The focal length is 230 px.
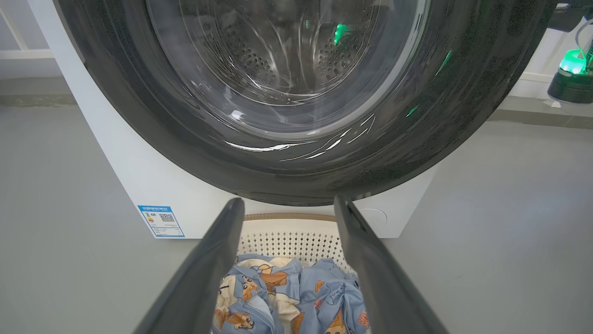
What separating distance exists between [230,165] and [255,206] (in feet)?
0.40

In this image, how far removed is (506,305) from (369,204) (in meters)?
0.35

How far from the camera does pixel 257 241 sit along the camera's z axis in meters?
0.46

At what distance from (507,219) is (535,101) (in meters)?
1.10

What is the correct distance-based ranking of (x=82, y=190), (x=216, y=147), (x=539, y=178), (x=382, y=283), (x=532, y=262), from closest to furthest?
(x=382, y=283) < (x=216, y=147) < (x=532, y=262) < (x=82, y=190) < (x=539, y=178)

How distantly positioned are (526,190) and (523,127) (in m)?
0.60

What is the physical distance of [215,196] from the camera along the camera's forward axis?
0.43 metres

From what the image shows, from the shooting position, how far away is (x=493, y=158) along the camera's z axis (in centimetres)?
88.6

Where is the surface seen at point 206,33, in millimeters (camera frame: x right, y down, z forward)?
(-118, -167, 293)

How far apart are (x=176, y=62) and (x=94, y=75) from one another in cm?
9.3

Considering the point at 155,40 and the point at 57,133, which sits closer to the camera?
the point at 155,40

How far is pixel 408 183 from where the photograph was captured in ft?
1.39

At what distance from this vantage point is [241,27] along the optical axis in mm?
300

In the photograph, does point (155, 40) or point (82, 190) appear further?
point (82, 190)

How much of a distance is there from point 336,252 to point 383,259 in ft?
1.42

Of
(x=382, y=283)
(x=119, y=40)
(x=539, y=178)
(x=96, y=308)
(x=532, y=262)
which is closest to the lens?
(x=382, y=283)

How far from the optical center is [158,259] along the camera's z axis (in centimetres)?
49.0

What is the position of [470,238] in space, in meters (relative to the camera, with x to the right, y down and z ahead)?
(0.445, 0.197, 0.575)

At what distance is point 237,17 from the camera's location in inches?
11.56

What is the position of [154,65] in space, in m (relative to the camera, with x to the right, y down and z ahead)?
(-0.178, -0.120, 0.278)

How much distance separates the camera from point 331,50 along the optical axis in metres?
0.32

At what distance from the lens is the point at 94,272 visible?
0.46m
